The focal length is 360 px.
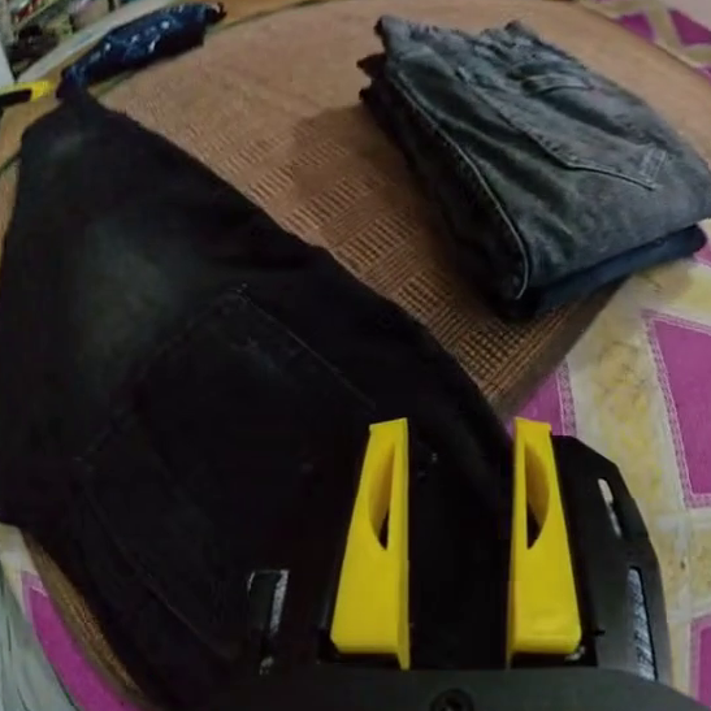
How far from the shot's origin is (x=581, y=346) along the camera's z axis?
25.0 cm

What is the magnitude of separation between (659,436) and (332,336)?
260 mm

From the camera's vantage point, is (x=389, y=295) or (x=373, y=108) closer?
(x=389, y=295)

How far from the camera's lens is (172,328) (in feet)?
0.87

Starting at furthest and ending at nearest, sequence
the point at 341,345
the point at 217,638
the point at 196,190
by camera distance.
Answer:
the point at 196,190, the point at 341,345, the point at 217,638

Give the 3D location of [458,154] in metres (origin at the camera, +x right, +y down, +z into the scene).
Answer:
(0.063, -0.144, 0.237)

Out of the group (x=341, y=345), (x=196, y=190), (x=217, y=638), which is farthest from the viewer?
(x=196, y=190)

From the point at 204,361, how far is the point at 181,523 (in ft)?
0.34

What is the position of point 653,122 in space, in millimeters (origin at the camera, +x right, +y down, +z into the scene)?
(280, -268, 263)

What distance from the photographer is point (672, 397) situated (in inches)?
8.87

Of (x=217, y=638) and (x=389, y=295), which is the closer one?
(x=217, y=638)

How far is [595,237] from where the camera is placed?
7.85 inches

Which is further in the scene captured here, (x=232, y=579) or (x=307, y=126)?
(x=307, y=126)

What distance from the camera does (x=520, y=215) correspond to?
20.0 centimetres

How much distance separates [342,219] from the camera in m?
0.31

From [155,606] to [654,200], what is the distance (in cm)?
44.8

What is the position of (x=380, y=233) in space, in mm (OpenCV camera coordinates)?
(17, -101, 303)

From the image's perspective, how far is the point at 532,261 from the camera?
0.629ft

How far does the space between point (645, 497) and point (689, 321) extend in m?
0.19

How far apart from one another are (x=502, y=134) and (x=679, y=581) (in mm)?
367

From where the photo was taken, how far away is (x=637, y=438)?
213 millimetres

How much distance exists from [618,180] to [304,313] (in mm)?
251

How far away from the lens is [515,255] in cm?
19.7
